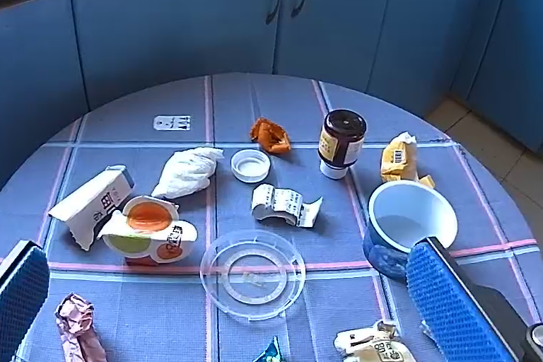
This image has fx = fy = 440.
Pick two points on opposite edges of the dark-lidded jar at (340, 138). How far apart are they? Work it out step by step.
Actual size ≈ 7.4 cm
Opposite edges: (331, 178), (348, 110)
Size in pixels = √((348 − 331)² + (178 − 110)²) = 70 px
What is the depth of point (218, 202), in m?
0.43
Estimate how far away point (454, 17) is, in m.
1.26
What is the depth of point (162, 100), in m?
0.56
